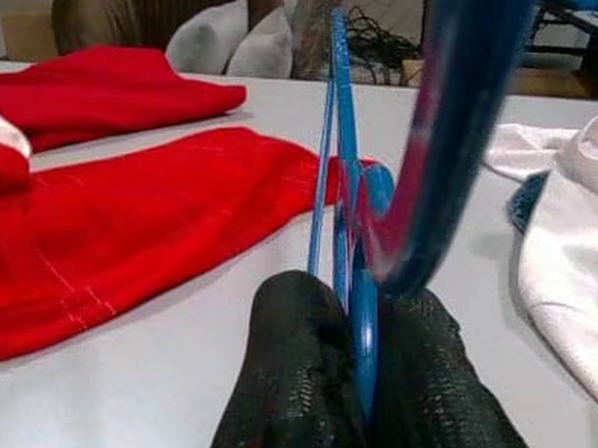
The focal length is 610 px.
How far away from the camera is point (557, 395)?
25.5cm

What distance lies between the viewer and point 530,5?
4.2 centimetres

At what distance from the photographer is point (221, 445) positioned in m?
0.06

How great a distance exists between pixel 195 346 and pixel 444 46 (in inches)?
9.59

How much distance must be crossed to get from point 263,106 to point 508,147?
238 mm

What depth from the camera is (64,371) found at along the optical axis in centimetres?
25.3

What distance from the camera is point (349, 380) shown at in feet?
0.22

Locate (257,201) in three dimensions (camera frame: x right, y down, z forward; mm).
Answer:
(-25, -14, 370)

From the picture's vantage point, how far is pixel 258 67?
4.231 ft

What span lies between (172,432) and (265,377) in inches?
7.06

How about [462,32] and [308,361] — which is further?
[308,361]

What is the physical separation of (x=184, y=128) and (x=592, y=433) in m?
0.40

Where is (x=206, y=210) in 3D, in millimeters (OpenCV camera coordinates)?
(-54, -8, 358)

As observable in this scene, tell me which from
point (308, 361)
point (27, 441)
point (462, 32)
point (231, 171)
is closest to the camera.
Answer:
point (462, 32)

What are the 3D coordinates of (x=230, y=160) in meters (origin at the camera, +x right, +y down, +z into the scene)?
(-0.046, -0.042, 0.408)

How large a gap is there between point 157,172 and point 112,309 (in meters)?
0.13

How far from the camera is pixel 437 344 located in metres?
0.07

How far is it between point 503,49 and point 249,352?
0.05 meters

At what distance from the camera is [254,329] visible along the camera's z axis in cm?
7.7

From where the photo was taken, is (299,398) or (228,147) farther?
(228,147)

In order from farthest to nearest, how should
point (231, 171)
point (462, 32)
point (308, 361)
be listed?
point (231, 171) → point (308, 361) → point (462, 32)

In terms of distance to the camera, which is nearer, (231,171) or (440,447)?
(440,447)

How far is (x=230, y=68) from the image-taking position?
4.312 ft
